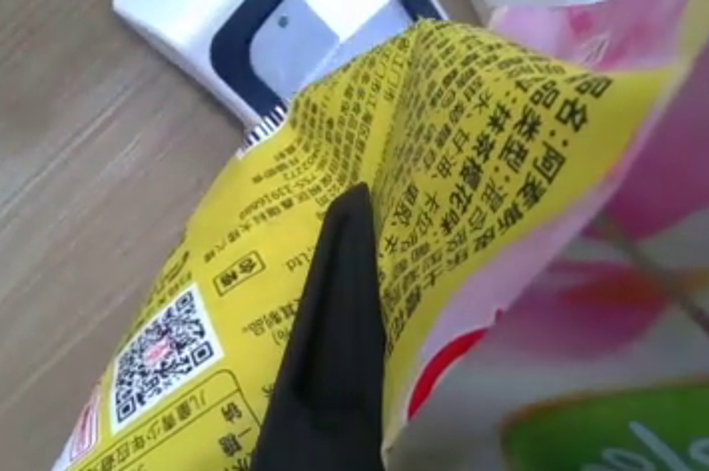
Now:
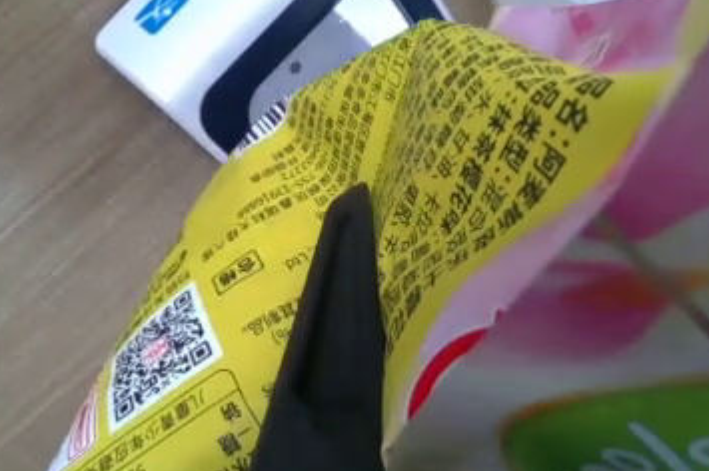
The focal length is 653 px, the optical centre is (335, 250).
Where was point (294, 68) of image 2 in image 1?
[283, 22]
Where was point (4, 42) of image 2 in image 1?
[36, 6]
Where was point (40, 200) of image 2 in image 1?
[68, 147]
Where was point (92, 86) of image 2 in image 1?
[110, 44]
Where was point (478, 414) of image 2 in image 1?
on the gripper
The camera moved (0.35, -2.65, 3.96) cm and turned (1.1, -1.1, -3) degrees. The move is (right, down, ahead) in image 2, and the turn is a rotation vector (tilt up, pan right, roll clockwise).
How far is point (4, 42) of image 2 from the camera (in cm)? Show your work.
Same point in image 1: (36, 6)
Lens distortion: small
With the camera's turn undone = (36, 6) rotated by (-1.1, 1.1, 3) degrees = (66, 7)
Shift in x = 66 - 4 = 62 px
Pixels from centre = 66 - 335 = -269 px
Depth = (focal length * move right - pixels from centre * move ahead) / shift = (653 * 0.35 - (-269) * 3.96) / 62 = (228.55 - (-1065.24)) / 62 = 1293.79 / 62 = 20.9 cm
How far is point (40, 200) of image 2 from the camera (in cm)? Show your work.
Same point in image 1: (68, 147)
Lens distortion: small
With the camera's turn undone = (68, 147) rotated by (-1.1, 1.1, 3) degrees = (89, 147)
Shift in y = 147 - 200 = -53 px
Pixels from centre = 147 - 250 = -103 px
Depth = (focal length * move down - pixels from centre * move ahead) / shift = (653 * (-2.65) - (-103) * 3.96) / (-53) = (-1730.45 - (-407.88)) / (-53) = -1322.57 / (-53) = 25.0 cm
